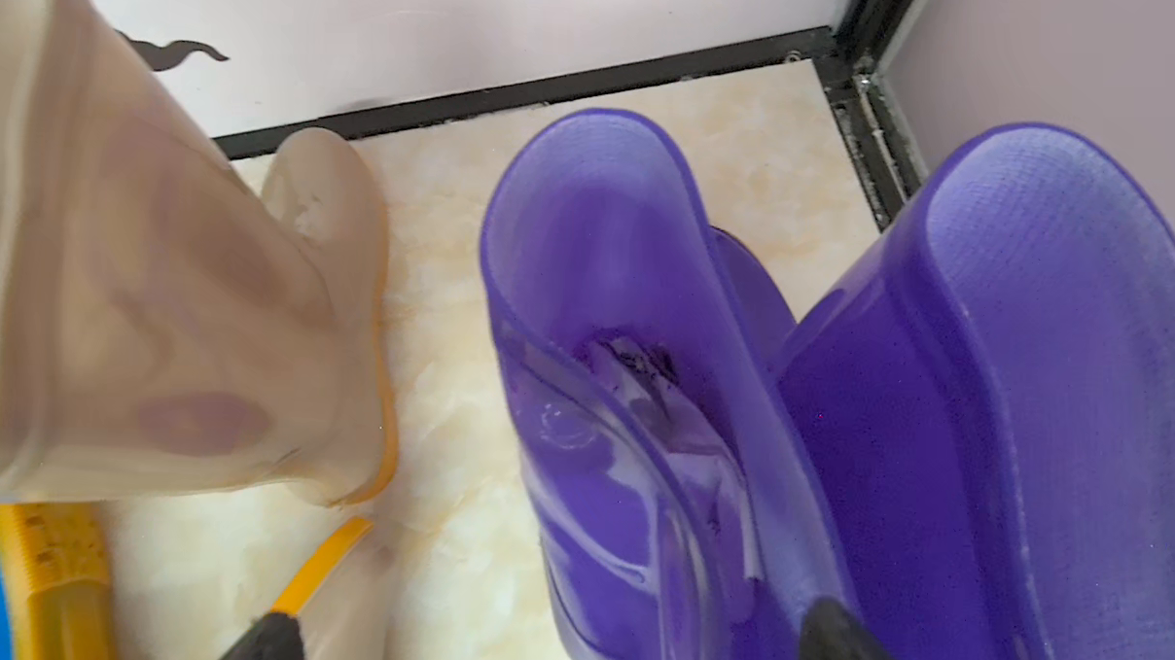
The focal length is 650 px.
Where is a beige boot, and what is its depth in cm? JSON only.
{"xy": [97, 330], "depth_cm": 17.8}
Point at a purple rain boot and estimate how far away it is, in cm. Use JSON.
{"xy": [1012, 399], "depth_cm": 13.4}
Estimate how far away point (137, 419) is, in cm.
18.9
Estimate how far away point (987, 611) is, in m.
0.129
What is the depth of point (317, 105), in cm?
52.7
